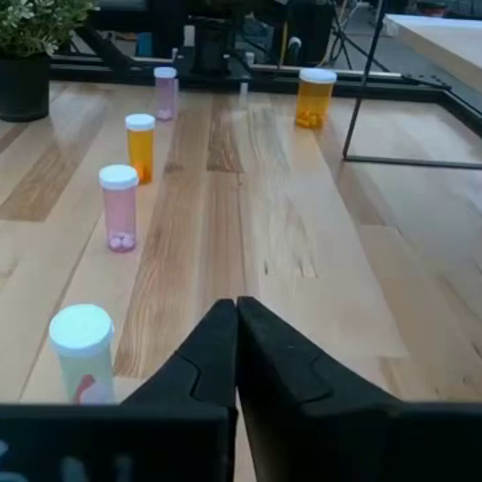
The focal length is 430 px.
Question: If the white cap at (x=79, y=327) were pushed to the left in the image, would it end up nearer the photo's centre?
Answer: No

Question: Would a person facing the camera need to reach to their left to get the pink bottle at (x=118, y=176)?
Answer: No

